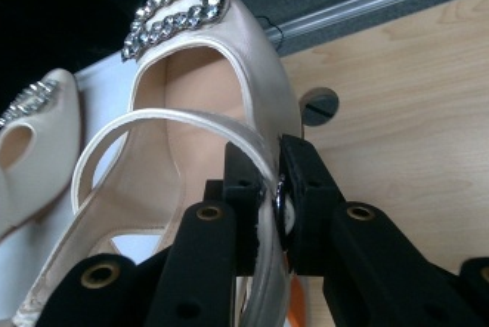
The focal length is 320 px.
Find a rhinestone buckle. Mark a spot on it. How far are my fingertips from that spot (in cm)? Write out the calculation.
Where the fingertips would meet: at (259, 167), depth ~ 11.2 cm
Rhinestone buckle: at (33, 98), depth ~ 26.1 cm
Forward = object depth - fingertip depth = 26.1 - 11.2 = 14.9 cm
Right of the fingertips ~ -17.3 cm
Down from the fingertips ~ -4.8 cm
Distance = sqrt(forward**2 + right**2 + down**2) = sqrt(14.9**2 + (-17.3)**2 + (-4.8)**2) = 23.3 cm
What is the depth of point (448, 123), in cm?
28.5
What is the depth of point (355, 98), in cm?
34.2
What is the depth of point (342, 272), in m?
0.07
